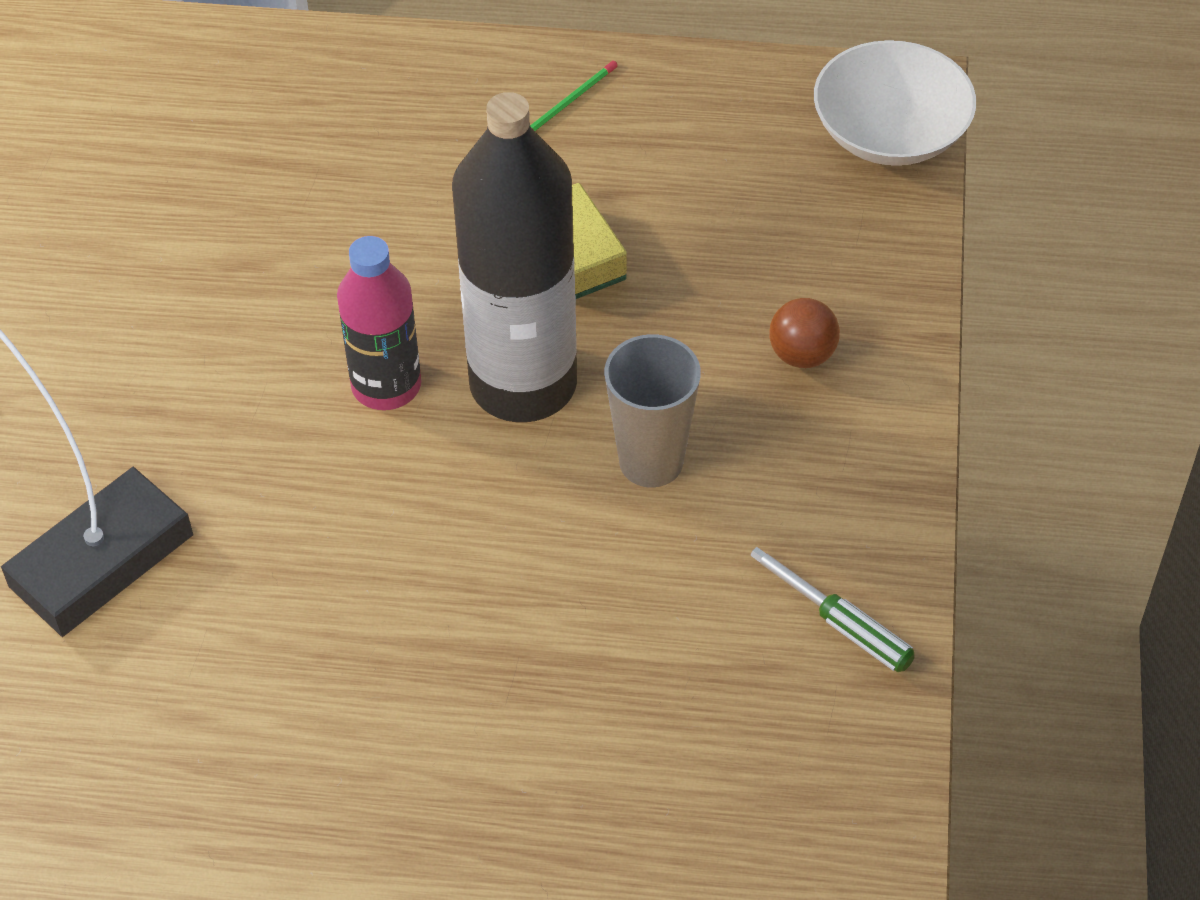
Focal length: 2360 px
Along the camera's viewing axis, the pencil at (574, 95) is 6.9 feet out.
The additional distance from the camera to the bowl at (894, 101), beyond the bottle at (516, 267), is 1.2 feet.
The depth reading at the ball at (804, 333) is 6.2 feet.
